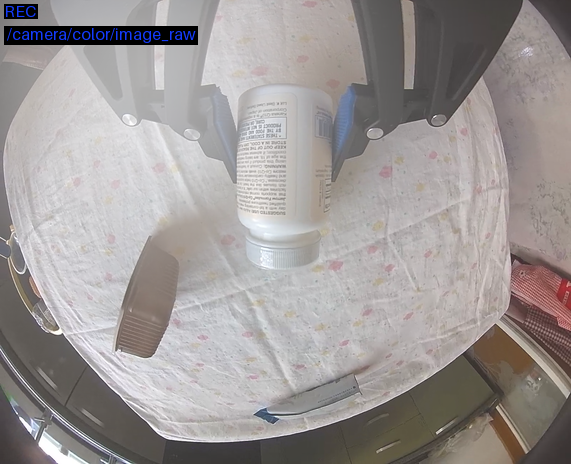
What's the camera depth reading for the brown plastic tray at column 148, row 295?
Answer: 9.0 centimeters.
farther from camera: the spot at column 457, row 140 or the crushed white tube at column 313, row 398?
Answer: The crushed white tube at column 313, row 398.
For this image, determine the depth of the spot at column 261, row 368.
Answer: 17.8 centimeters.
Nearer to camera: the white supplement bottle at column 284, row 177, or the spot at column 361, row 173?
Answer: The white supplement bottle at column 284, row 177.
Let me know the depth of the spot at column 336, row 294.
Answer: 16.0 centimeters.
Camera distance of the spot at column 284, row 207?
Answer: 8.9 centimeters.
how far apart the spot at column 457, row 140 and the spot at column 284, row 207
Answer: 16.8 centimeters.
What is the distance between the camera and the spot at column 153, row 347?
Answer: 9.5 centimeters.
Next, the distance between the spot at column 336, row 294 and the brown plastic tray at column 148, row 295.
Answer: 12.9 centimeters.
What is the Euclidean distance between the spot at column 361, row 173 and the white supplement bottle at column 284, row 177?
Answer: 7.3 centimeters.
